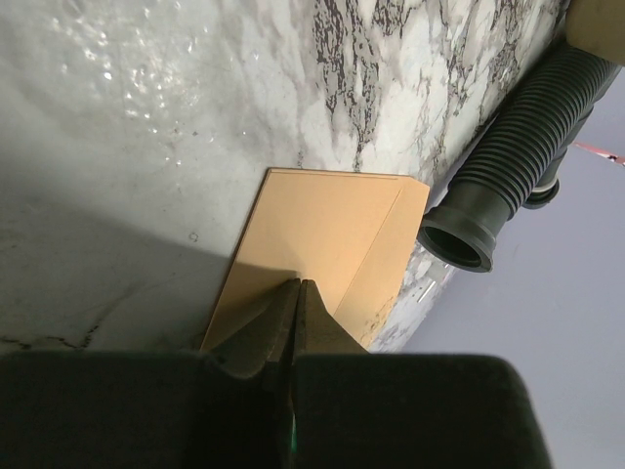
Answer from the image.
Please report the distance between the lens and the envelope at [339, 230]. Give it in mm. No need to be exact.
155 mm
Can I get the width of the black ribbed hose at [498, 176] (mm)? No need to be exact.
44 mm
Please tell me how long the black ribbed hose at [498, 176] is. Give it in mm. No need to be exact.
170 mm
